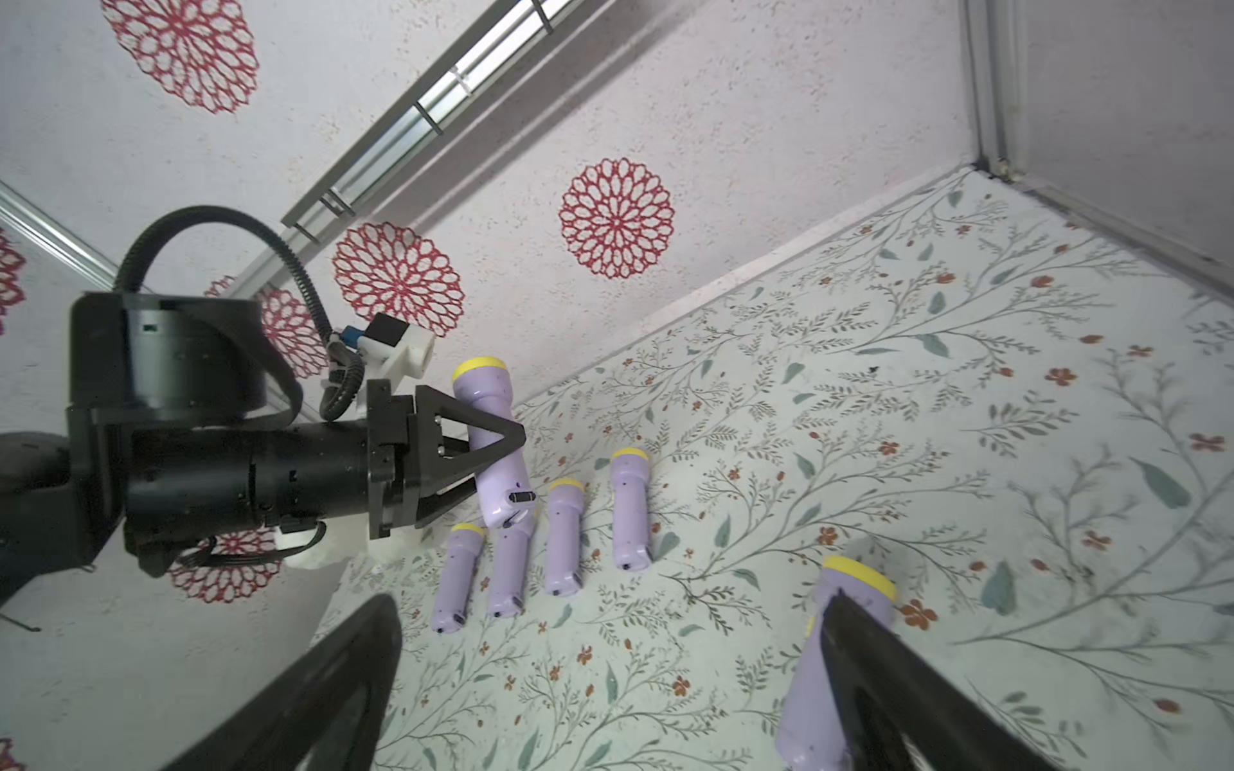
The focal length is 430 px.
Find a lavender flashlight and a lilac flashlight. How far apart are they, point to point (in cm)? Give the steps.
Lavender flashlight: pixel (632, 464), depth ≈ 48.3 cm
Lilac flashlight: pixel (464, 544), depth ≈ 57.3 cm
Difference in the image plane ≈ 24.7 cm
Depth difference = 57.3 - 48.3 = 9.0 cm
Distance = √(difference in the image plane² + depth difference²) = √(24.7² + 9.0²) = 26.3 cm
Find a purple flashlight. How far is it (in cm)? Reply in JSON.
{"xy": [482, 376], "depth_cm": 32.9}
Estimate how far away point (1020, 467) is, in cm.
30.9
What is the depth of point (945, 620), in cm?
28.0
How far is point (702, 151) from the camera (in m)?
0.604
